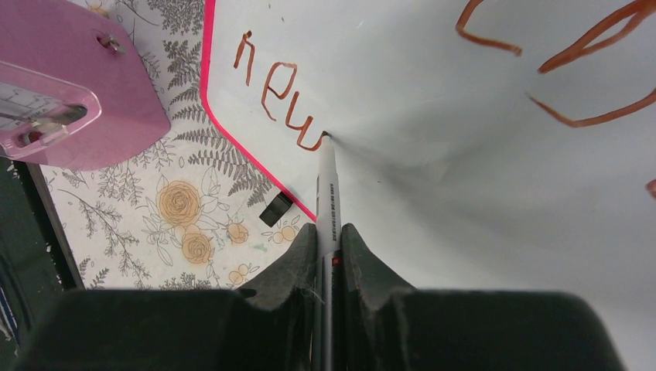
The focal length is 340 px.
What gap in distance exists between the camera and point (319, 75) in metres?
0.165

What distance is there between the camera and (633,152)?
0.103m

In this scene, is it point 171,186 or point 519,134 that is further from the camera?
point 171,186

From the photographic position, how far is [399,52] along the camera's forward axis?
131mm

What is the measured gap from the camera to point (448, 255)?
0.190 meters

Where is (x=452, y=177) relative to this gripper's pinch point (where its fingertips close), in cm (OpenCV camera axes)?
(5.7, -2.4, 0.4)

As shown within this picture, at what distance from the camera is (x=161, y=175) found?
0.944 ft

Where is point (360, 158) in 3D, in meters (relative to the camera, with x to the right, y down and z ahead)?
(0.016, -0.017, 0.184)

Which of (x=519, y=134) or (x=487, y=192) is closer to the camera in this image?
(x=519, y=134)

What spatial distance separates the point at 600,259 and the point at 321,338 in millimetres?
120

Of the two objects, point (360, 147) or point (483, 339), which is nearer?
point (483, 339)

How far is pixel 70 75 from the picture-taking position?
0.675 ft

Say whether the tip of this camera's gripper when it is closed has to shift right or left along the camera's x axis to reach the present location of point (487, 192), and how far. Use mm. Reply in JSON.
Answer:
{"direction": "right", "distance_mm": 70}

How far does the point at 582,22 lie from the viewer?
9.0 centimetres

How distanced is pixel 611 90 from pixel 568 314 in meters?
0.096

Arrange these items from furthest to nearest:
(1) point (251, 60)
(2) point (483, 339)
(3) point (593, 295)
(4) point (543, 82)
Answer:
(1) point (251, 60) → (3) point (593, 295) → (4) point (543, 82) → (2) point (483, 339)

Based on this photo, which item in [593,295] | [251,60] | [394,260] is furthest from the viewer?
[394,260]

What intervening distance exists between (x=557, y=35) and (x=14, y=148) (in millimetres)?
308

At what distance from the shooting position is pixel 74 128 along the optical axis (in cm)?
22.2

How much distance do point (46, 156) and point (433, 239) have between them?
0.904 ft

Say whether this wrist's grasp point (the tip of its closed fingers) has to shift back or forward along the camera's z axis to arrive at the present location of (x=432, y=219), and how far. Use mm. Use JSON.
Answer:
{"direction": "forward", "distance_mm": 29}

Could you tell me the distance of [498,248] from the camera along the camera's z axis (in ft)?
0.537

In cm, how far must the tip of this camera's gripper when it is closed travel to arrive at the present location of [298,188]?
10.0

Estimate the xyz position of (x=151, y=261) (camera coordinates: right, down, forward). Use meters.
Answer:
(-0.159, 0.064, 0.294)

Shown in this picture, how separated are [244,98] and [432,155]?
125 mm

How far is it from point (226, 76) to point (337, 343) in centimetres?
17.7

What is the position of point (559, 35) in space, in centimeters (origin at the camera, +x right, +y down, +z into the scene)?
(6.6, -4.4, 9.5)
